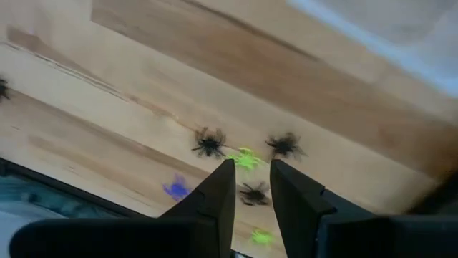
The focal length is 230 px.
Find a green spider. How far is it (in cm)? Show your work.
Pixel: (261, 236)
Opposite edges: (252, 235), (273, 239)
Span in the image = √((273 − 252)² + (239 − 235)²) = 21 px
Physical span ≈ 2.4 cm
Distance = focal length × physical span ÷ span in the image = 230 × 2.4 ÷ 21 = 26.3 cm
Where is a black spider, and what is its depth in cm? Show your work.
Pixel: (210, 142)
Opposite edges: (196, 140), (223, 144)
Span in the image = √((223 − 196)² + (144 − 140)²) = 27 px
Physical span ≈ 2.5 cm
Distance = focal length × physical span ÷ span in the image = 230 × 2.5 ÷ 27 = 21.3 cm
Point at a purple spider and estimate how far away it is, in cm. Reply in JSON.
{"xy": [177, 190], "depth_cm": 23.9}
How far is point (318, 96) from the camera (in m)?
0.17
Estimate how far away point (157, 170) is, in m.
0.23
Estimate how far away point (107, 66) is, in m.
0.18
